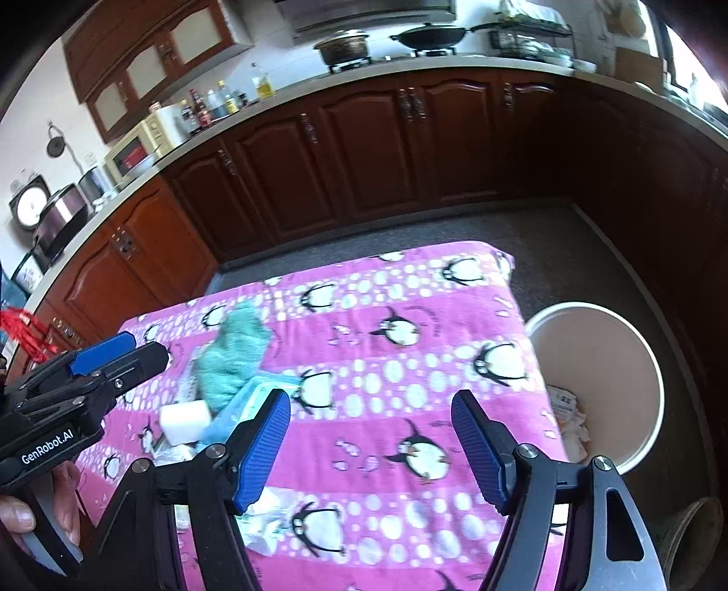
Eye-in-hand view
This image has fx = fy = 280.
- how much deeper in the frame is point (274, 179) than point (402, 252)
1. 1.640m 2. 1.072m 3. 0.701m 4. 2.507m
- 3.
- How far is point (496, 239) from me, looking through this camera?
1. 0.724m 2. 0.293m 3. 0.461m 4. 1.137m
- 4.
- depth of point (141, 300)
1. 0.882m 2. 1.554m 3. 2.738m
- 1.
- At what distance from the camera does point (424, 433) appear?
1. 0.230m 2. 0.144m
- 1.
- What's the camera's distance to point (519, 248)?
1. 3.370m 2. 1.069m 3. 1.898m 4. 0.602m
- 2.
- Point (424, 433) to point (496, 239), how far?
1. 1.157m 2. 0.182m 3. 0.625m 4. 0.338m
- 1.
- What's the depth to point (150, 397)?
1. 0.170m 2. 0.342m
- 2.
